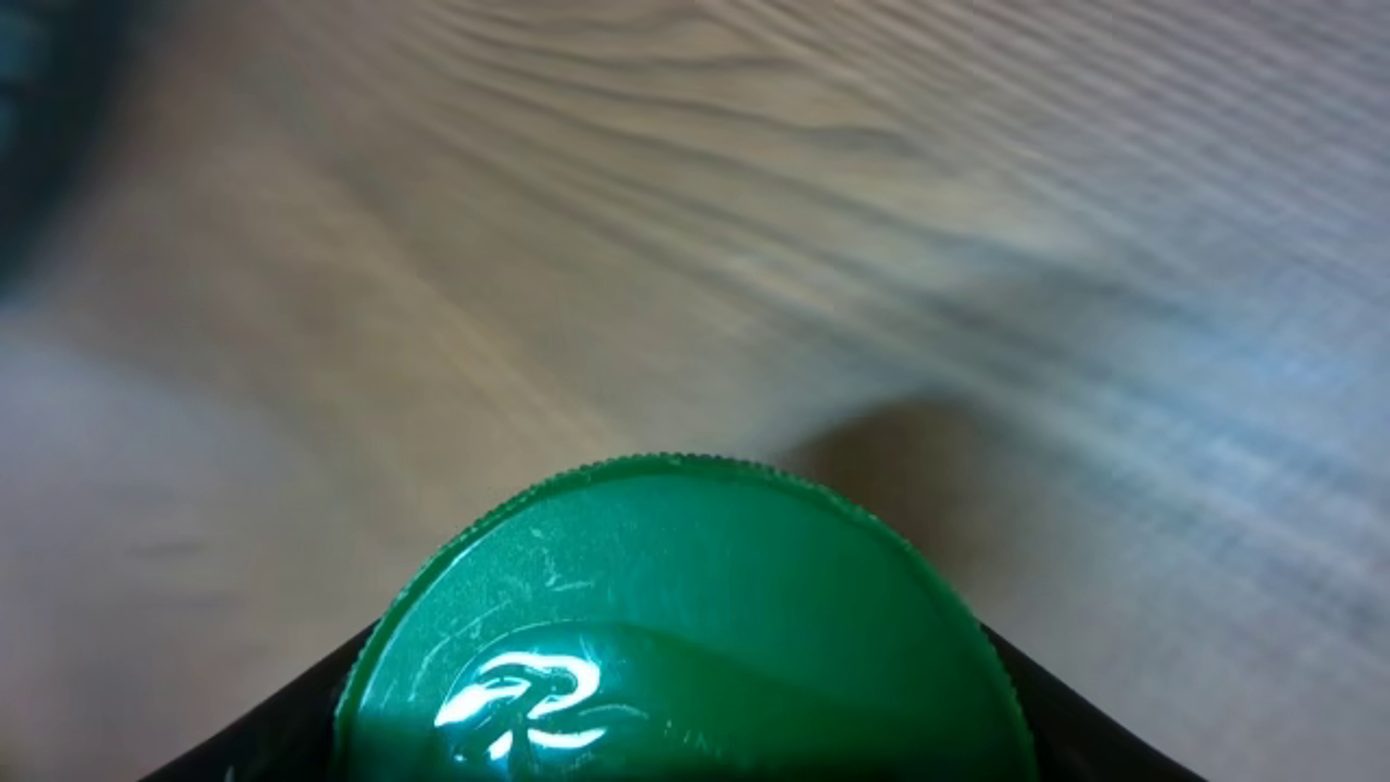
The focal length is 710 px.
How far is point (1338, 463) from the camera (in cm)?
14.6
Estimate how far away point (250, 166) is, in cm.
29.2
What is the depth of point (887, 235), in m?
0.186
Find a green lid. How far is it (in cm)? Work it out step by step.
Position in the image: (678, 620)
Endpoints: (385, 616), (972, 618)
Span in the image = √((972 - 385)² + (618 - 616)²) = 587 px
Actual span ≈ 5.4 cm
Depth = focal length × actual span / span in the image = 710 × 5.4 / 587 = 6.5 cm
